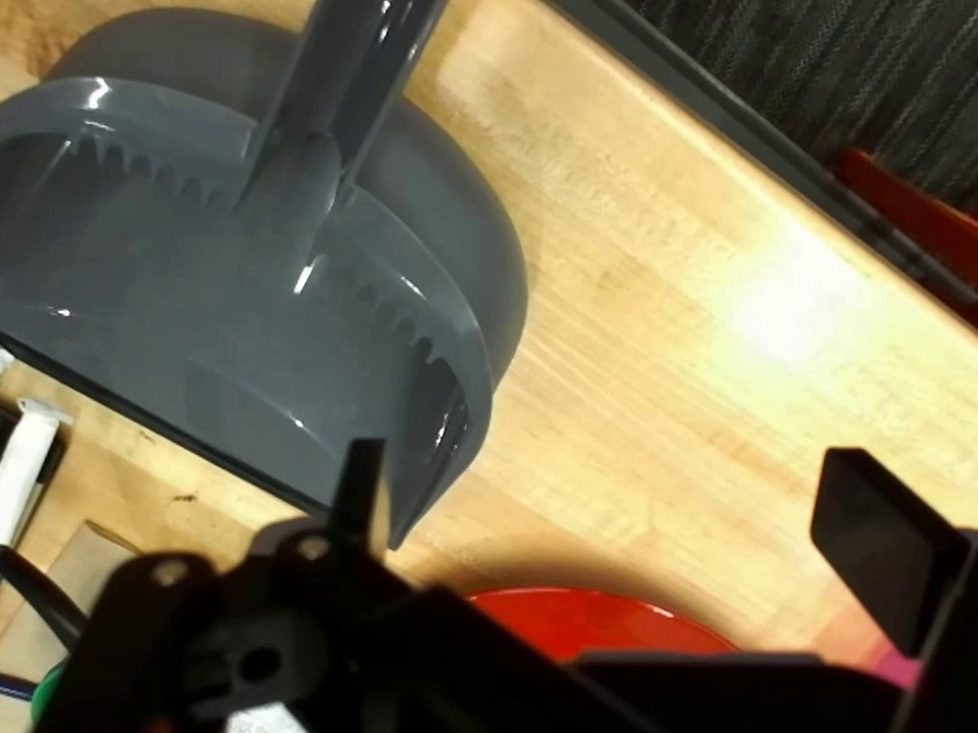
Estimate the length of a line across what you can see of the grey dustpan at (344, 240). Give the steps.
Actual size ≈ 17.3 cm
Endpoints: (39, 85), (520, 330)
Apparent size = √((520 - 39)² + (330 - 85)²) = 540 px
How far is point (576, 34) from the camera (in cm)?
28.2
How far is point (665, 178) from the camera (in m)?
0.303
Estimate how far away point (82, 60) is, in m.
0.245
